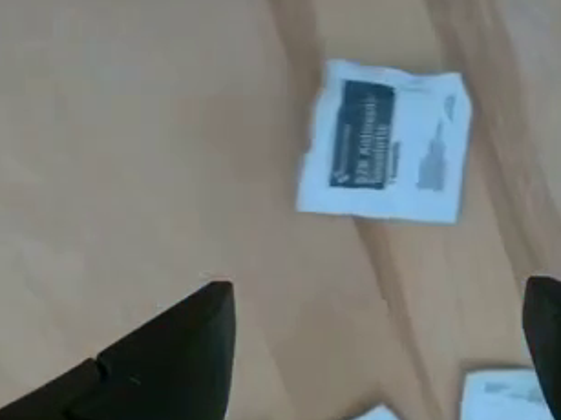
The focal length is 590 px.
further back: the spot at <97, 367> or the single packet at <382, 145>	The single packet at <382, 145>
the spot at <231, 143> observed depth	197 mm
depth reading for the spot at <397, 108>	190 mm
the spot at <28, 185> depth value	204 mm
the spot at <406, 24> depth value	184 mm
